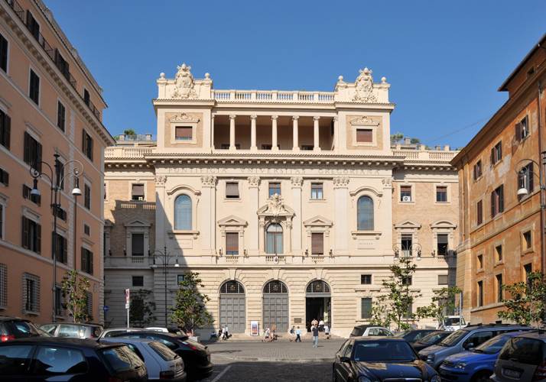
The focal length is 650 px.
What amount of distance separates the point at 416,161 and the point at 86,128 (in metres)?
30.7

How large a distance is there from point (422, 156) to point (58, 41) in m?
35.4

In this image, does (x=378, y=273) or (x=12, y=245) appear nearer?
(x=12, y=245)

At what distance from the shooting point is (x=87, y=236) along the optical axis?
41.2 meters

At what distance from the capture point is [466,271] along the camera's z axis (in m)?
44.6

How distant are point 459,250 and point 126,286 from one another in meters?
28.0

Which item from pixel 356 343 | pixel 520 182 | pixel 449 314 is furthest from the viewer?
pixel 449 314

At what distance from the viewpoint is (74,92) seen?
124 ft

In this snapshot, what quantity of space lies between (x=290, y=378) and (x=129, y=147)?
136ft

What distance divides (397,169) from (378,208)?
4.62 meters

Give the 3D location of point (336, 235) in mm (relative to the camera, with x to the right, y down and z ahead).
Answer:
(5496, 3897, 56375)

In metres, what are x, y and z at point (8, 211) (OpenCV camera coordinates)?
(-11.69, 0.90, 28.62)

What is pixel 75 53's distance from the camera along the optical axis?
4019 centimetres

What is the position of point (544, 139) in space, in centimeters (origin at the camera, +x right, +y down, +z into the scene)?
(1308, -248, 3114)

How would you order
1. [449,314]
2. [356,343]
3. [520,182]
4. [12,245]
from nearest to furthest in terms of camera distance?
[356,343] < [12,245] < [520,182] < [449,314]

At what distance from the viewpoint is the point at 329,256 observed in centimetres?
5603

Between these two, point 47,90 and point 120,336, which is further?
point 47,90

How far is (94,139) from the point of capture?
43.8 metres

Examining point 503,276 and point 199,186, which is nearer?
point 503,276

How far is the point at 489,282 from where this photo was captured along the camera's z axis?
39750 mm

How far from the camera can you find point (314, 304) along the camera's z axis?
57938mm

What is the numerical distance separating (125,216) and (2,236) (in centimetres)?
3009

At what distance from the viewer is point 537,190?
31.8 meters
